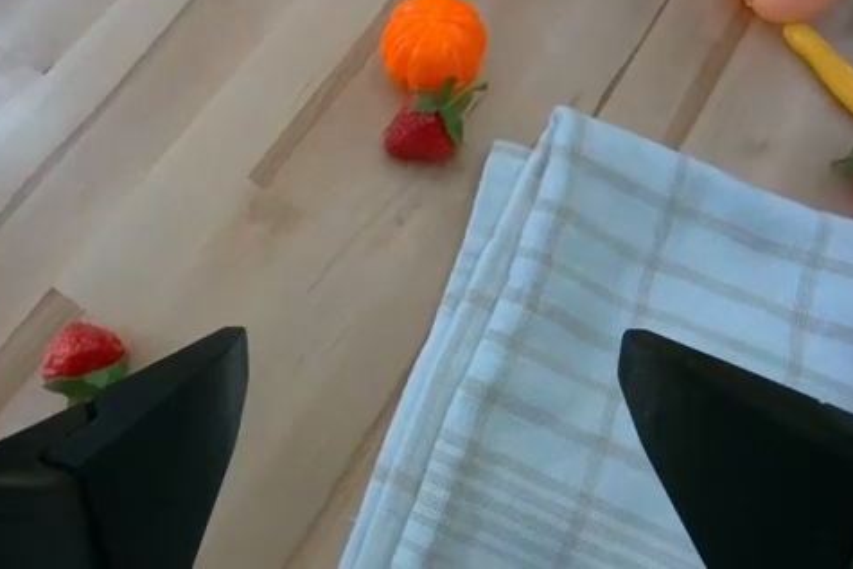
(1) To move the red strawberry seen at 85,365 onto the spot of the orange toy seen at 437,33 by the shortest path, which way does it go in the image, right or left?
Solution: Right.
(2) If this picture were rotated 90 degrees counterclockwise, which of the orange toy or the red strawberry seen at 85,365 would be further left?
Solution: The orange toy.
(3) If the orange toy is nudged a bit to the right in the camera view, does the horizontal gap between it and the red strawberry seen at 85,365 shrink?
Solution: No.
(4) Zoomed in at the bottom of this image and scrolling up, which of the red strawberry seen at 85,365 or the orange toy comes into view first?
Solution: The red strawberry.
